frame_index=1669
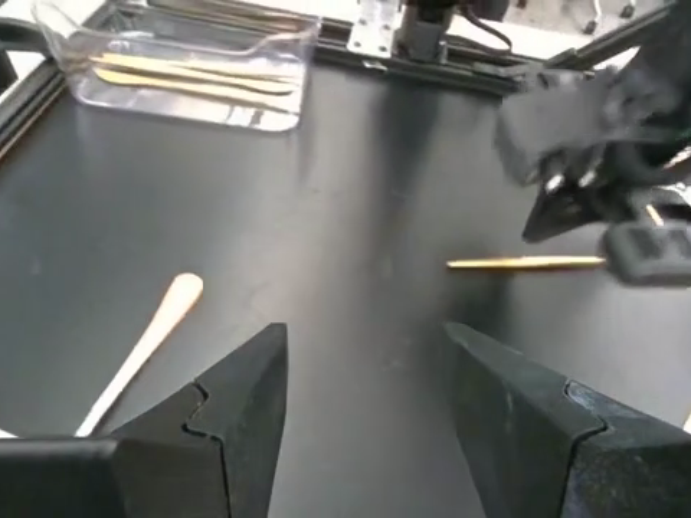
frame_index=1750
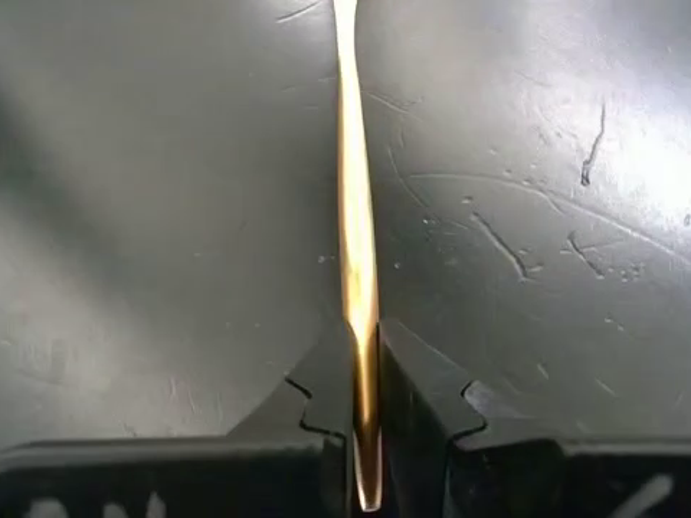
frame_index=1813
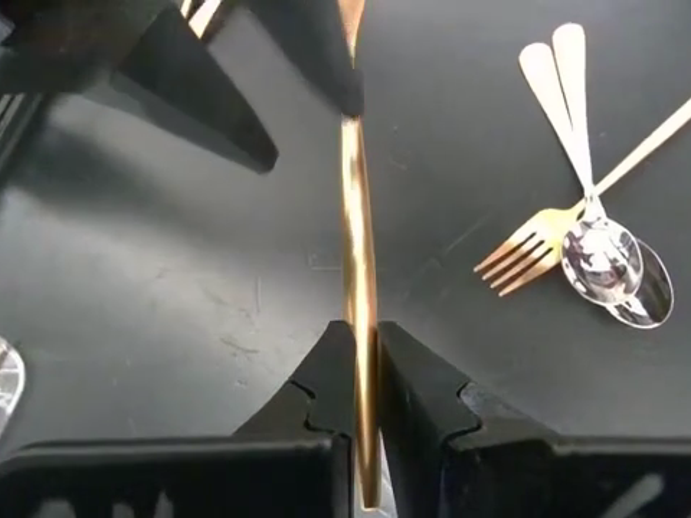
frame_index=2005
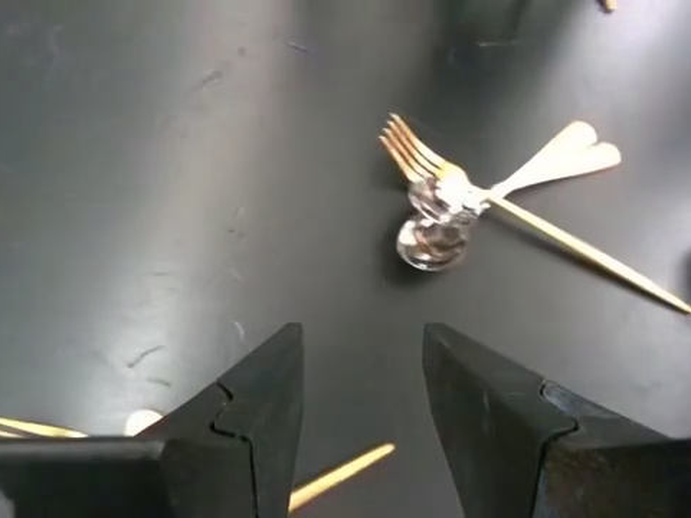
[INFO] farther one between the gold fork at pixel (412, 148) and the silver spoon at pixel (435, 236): the gold fork
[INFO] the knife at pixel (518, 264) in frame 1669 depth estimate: 15.8 inches
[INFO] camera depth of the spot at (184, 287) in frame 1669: 13.4 inches
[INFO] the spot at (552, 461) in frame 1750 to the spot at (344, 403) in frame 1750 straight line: 1.4 inches
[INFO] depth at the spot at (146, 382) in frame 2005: 8.7 inches
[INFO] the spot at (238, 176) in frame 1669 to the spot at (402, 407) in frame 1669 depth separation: 4.2 inches
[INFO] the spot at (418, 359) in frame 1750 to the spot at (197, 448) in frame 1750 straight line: 2.1 inches
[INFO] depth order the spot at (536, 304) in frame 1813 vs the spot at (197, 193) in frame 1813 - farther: the spot at (197, 193) in frame 1813
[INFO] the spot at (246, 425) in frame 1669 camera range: 2.6 inches
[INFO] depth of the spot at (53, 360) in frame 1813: 13.4 inches
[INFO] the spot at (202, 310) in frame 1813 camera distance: 12.3 inches
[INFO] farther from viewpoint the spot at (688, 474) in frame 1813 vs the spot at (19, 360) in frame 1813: the spot at (19, 360) in frame 1813
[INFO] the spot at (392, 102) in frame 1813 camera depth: 12.0 inches
